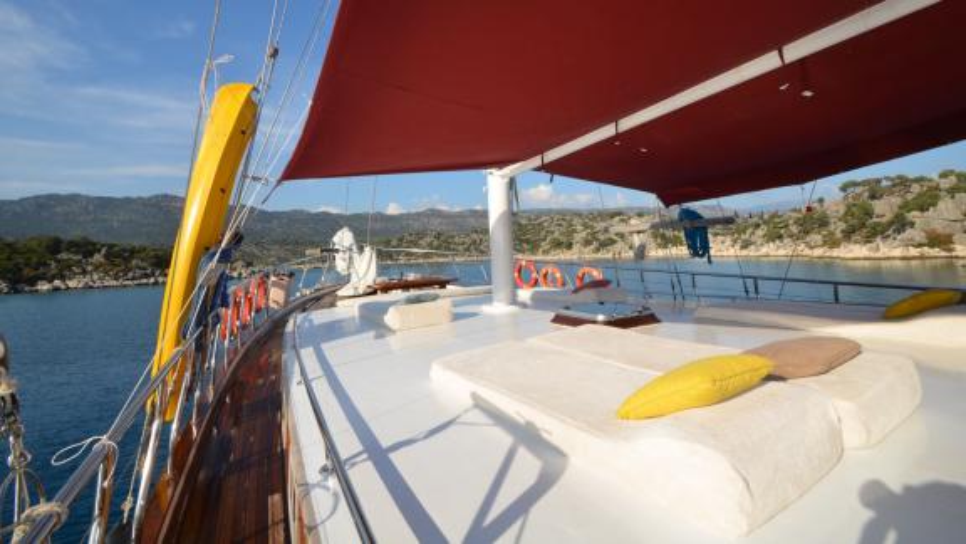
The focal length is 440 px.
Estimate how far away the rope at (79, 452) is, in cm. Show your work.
Edges: (49, 460), (118, 443)
True span ≈ 23.3 cm
Span in the image = √((118 - 49)² + (460 - 443)²) = 71 px
Depth = focal length × true span / span in the image = 440 × 23.3 / 71 = 144.4 cm
